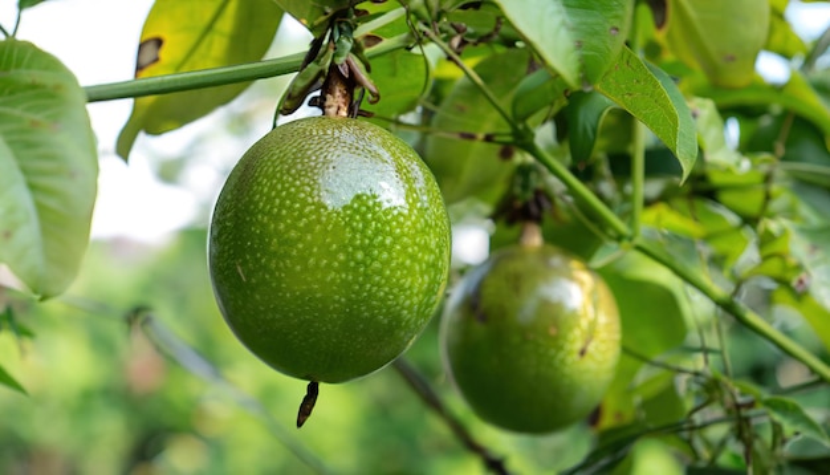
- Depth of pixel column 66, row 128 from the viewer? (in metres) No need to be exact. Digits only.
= 0.33
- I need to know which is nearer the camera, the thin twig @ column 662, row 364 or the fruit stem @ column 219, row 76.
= fruit stem
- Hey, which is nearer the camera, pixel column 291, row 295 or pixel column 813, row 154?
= pixel column 291, row 295
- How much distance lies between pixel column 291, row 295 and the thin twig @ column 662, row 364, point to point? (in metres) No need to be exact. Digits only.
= 0.24
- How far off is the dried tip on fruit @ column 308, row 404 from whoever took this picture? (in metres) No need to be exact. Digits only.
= 0.39
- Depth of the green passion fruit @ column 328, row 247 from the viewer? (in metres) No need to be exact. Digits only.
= 0.37
